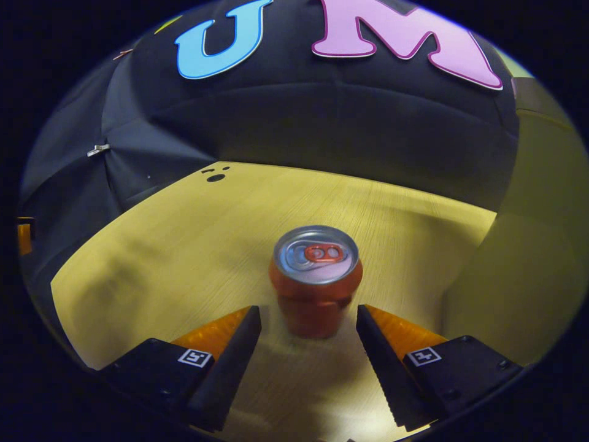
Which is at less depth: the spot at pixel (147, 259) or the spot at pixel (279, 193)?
the spot at pixel (147, 259)
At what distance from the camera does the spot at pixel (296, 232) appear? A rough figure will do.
135 millimetres
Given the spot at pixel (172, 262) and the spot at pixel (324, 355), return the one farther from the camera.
the spot at pixel (172, 262)
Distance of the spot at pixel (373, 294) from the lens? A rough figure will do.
202 millimetres
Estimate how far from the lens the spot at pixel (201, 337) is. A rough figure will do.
87 millimetres
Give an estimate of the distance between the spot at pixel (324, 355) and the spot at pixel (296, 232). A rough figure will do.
139 millimetres
